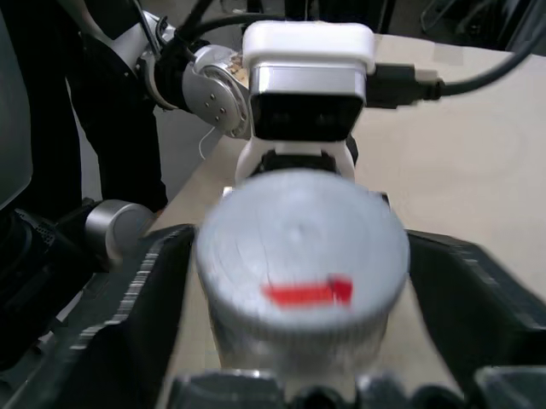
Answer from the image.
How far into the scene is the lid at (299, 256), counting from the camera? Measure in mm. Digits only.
72
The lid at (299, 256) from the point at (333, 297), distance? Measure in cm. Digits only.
1.1
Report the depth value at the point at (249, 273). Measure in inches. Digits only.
2.8
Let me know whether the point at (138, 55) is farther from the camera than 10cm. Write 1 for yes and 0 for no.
1
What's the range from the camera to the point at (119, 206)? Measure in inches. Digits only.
14.7
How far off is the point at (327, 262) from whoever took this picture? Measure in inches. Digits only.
2.8
